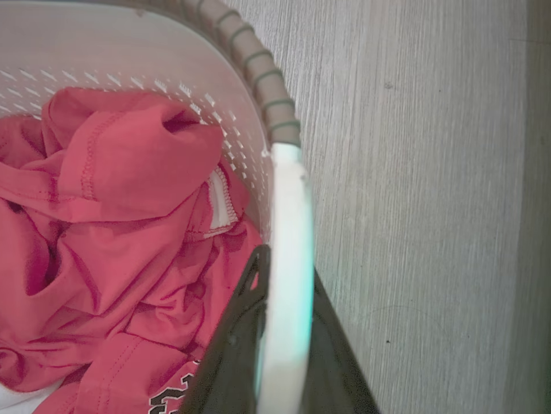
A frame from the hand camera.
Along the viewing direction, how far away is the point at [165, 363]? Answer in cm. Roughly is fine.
18 centimetres
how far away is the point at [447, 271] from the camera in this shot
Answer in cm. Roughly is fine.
23 centimetres
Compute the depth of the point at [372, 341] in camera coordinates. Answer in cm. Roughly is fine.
23 centimetres
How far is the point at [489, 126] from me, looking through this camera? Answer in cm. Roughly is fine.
23 centimetres
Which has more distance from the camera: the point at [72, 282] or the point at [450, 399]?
the point at [450, 399]
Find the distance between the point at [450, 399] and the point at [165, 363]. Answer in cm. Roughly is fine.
22 centimetres
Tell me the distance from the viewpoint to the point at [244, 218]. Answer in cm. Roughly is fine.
20 centimetres
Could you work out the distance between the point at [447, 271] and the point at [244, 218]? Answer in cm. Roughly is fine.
17 centimetres
